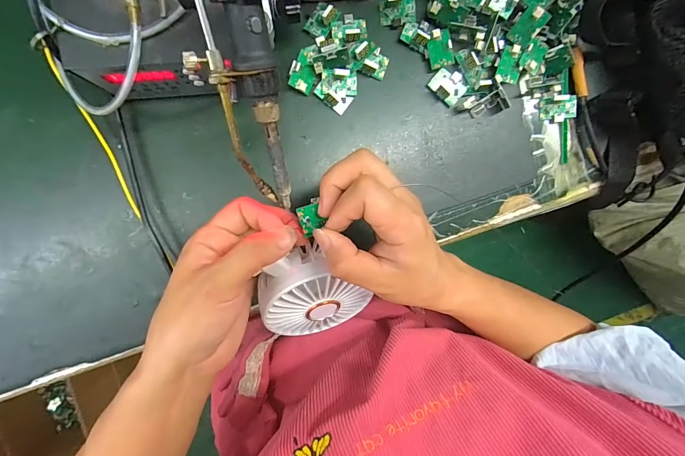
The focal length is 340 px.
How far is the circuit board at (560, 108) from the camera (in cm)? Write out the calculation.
Edge pixels: (539, 108), (576, 108)
True span ≈ 3.5 cm
Span in the image = 576 − 539 = 37 px
Distance = focal length × true span ÷ span in the image = 340 × 3.5 ÷ 37 = 32.2 cm
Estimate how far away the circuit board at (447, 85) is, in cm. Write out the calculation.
Edge pixels: (435, 73), (462, 96)
True span ≈ 3.2 cm
Span in the image = √((462 − 435)² + (96 − 73)²) = 35 px
Distance = focal length × true span ÷ span in the image = 340 × 3.2 ÷ 35 = 31.1 cm
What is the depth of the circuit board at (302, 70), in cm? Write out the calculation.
Edge pixels: (311, 45), (306, 95)
True span ≈ 4.3 cm
Span in the image = √((311 − 306)² + (95 − 45)²) = 50 px
Distance = focal length × true span ÷ span in the image = 340 × 4.3 ÷ 50 = 29.2 cm
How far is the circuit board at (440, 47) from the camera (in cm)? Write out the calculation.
Edge pixels: (438, 28), (438, 69)
True span ≈ 3.6 cm
Span in the image = 69 − 28 = 41 px
Distance = focal length × true span ÷ span in the image = 340 × 3.6 ÷ 41 = 29.9 cm
